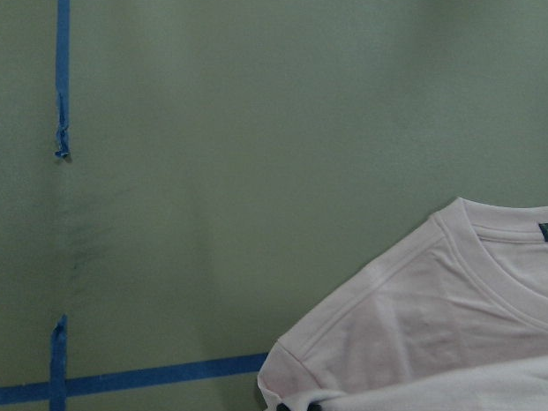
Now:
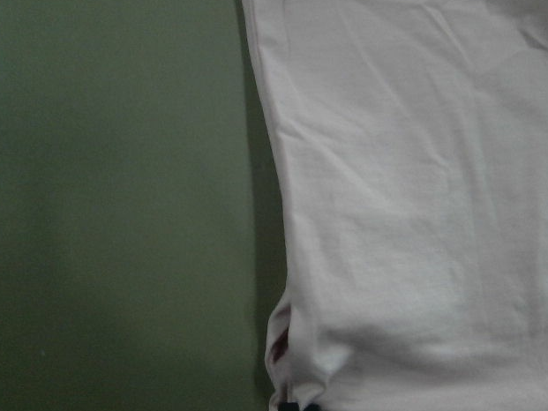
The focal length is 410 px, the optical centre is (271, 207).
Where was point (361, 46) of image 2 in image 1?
out of view
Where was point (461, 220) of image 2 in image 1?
out of view
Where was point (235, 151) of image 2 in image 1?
out of view
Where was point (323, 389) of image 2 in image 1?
out of view
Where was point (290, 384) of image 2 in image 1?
out of view
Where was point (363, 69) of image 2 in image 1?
out of view
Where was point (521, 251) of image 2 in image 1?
out of view
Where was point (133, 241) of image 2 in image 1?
out of view
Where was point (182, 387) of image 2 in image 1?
out of view
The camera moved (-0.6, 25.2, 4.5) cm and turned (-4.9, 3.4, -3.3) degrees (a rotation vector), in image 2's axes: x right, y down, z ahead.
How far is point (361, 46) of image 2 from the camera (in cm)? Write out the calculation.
Same point in image 1: out of view, so can't triangulate
Depth ≈ 19.0 cm
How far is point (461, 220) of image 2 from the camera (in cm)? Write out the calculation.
Same point in image 1: out of view, so can't triangulate
Depth ≈ 17.8 cm
